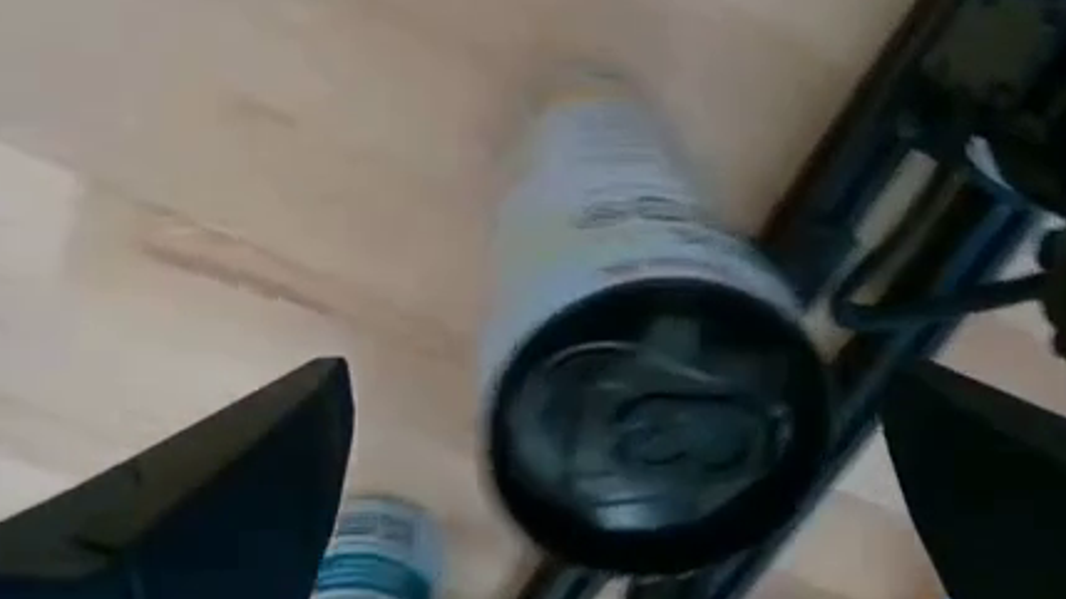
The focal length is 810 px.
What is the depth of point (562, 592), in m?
0.326
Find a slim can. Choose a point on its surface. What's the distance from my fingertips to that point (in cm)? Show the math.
Where the fingertips would meet: at (634, 400), depth ≈ 10.9 cm
Slim can: at (647, 351), depth ≈ 11.8 cm
Ahead = object depth - fingertip depth = 11.8 - 10.9 = 0.9 cm
Right of the fingertips ≈ 0.3 cm
Down from the fingertips ≈ -0.6 cm
Total distance = sqrt(ahead^2 + right^2 + down^2) = sqrt(0.9^2 + 0.3^2 + (-0.6)^2) = 1.1 cm
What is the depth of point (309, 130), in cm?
25.6
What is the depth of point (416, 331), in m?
0.289
